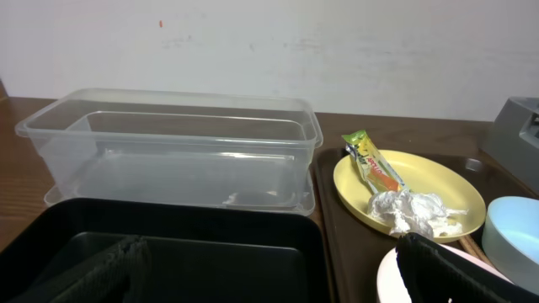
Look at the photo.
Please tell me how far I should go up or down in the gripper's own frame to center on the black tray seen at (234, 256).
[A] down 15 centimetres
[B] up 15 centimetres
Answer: A
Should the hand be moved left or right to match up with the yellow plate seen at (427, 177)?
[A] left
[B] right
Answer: B
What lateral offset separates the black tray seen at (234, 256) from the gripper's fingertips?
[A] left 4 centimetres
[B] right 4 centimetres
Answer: A
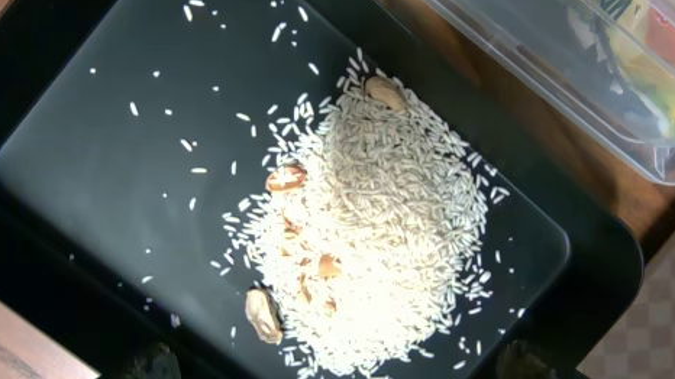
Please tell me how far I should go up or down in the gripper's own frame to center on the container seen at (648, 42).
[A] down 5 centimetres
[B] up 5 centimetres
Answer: B
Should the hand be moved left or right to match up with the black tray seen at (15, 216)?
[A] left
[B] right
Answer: A
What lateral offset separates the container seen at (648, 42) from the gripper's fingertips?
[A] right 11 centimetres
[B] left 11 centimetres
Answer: A
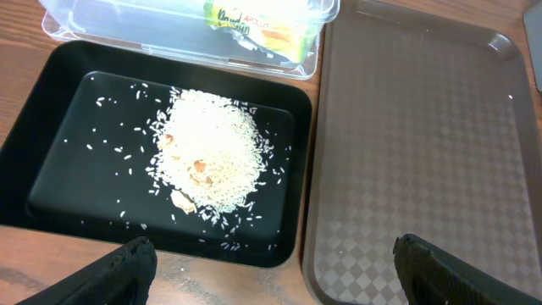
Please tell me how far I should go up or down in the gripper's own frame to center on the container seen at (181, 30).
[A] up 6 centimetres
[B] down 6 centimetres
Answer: A
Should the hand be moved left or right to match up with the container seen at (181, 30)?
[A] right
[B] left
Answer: B
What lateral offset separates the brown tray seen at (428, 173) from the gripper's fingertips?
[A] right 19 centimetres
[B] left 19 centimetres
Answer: A
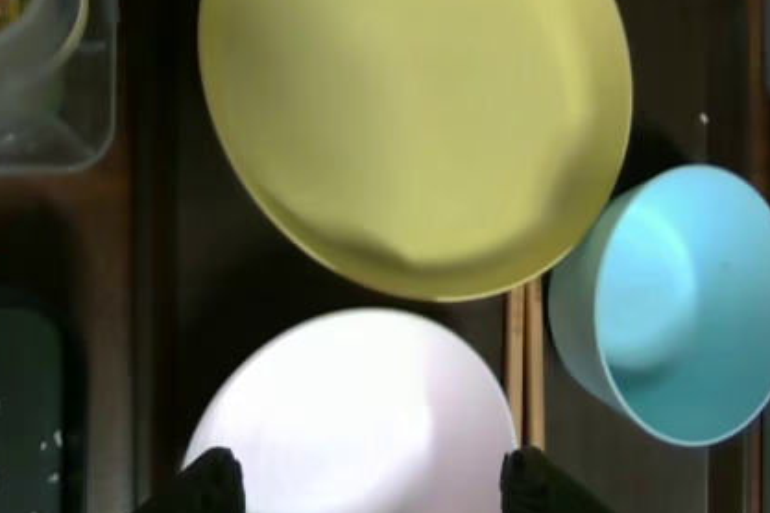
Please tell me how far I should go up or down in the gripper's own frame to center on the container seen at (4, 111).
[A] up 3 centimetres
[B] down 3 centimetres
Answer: A
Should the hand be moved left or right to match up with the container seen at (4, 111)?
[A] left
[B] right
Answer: A
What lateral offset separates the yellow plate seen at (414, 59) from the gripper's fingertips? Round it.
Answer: Right 2 centimetres
